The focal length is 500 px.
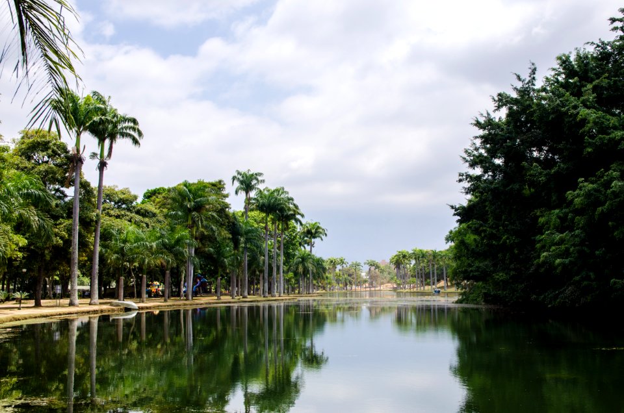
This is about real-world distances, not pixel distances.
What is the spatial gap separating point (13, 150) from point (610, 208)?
3235cm

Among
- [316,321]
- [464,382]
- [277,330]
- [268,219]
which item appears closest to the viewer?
[464,382]

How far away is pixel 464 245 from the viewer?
119 feet

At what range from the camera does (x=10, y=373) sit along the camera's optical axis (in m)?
10.1

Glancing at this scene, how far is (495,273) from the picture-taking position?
96.5 ft

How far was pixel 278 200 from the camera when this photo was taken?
59594mm

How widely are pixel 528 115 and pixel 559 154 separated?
3.15m

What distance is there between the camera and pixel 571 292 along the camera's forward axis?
23.4 metres

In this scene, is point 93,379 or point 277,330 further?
point 277,330

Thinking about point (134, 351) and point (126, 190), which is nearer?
point (134, 351)

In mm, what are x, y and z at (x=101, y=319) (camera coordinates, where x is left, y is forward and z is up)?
(10179, 24125, -5474)

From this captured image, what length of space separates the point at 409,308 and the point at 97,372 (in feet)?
93.9

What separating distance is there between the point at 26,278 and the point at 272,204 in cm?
2660

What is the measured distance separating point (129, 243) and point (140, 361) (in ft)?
76.2

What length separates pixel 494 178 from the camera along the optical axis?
97.3 ft

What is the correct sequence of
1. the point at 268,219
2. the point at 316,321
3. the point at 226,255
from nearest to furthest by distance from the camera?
1. the point at 316,321
2. the point at 226,255
3. the point at 268,219

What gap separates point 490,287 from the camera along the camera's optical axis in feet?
113

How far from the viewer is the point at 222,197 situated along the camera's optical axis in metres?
53.8

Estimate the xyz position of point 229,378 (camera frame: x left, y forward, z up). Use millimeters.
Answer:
(1623, 9789, -3367)

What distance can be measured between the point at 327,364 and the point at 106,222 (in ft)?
98.3

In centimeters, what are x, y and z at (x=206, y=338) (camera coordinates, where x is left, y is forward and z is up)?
(351, 1659, -439)

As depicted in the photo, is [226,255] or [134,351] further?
[226,255]

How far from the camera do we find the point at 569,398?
8.06m
